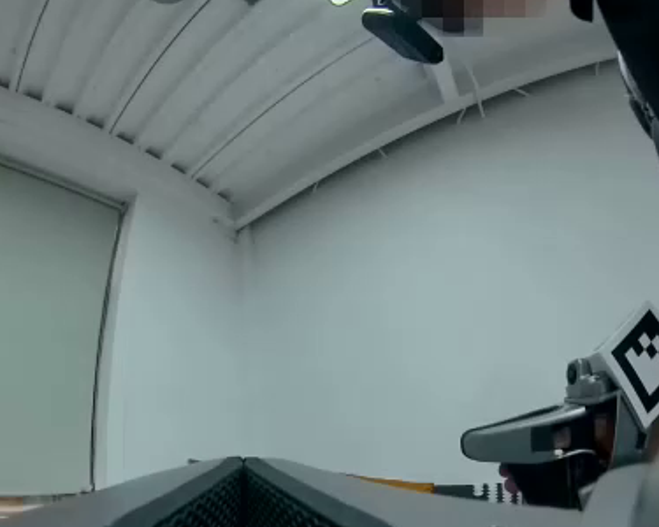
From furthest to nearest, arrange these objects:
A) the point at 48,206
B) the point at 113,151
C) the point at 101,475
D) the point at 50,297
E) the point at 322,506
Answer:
the point at 113,151 > the point at 48,206 > the point at 50,297 > the point at 101,475 > the point at 322,506

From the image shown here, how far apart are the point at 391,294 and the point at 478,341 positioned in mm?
541

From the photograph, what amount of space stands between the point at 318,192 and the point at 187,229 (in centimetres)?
106.4

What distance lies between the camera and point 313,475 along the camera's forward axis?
8.3 cm

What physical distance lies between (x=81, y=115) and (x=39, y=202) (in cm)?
66.5

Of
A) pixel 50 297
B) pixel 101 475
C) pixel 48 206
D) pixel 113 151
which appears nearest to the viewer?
pixel 101 475

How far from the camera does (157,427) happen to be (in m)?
1.044

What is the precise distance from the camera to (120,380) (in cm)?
97.8

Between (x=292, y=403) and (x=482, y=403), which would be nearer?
(x=482, y=403)

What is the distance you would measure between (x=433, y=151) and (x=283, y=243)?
49.34 inches

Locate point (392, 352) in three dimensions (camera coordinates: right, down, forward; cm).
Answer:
(37.0, 47.9, 147.6)

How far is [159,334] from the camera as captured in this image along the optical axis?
1.300 m

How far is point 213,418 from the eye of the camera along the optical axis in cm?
140.0

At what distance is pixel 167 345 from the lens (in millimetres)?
1330

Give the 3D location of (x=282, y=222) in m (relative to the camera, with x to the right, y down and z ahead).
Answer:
(-0.380, -0.350, 2.231)

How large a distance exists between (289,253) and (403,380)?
1208 mm

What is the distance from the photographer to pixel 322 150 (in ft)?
6.737

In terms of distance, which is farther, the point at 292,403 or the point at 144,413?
the point at 292,403

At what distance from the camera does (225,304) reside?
6.240ft

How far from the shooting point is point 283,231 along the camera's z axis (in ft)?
7.170

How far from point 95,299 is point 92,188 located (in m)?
0.808

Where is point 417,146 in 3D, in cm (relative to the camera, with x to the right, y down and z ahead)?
(63.5, -82.3, 194.0)

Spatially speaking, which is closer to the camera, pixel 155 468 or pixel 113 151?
pixel 155 468
